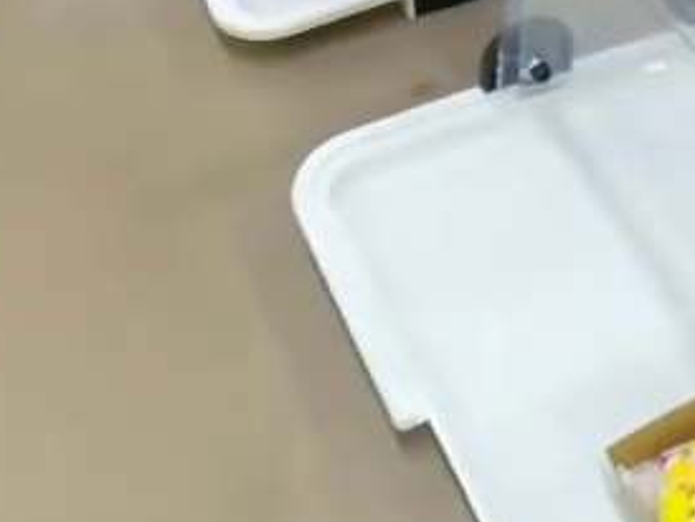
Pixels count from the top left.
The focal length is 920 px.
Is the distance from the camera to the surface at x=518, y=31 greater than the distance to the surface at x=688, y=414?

yep

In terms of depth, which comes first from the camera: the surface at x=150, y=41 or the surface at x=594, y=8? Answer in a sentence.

Of the surface at x=150, y=41 and the surface at x=594, y=8, the camera is closer to the surface at x=594, y=8.

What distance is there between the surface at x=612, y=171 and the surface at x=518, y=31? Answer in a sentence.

The segment joining the surface at x=612, y=171 and the surface at x=518, y=31 has a length of 9.7 centimetres.

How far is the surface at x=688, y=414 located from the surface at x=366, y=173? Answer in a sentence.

The estimated distance from the surface at x=366, y=173 to the surface at x=688, y=414 is 22.2 centimetres.

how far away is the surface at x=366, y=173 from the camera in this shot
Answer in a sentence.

The surface at x=366, y=173 has a depth from the camera of 51.4 centimetres.

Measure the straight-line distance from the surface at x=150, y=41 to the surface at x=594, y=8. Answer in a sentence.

Taking depth into account, the surface at x=150, y=41 and the surface at x=594, y=8 are 31.2 centimetres apart.

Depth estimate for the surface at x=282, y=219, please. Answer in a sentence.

The camera sees the surface at x=282, y=219 at a depth of 52.4 centimetres.

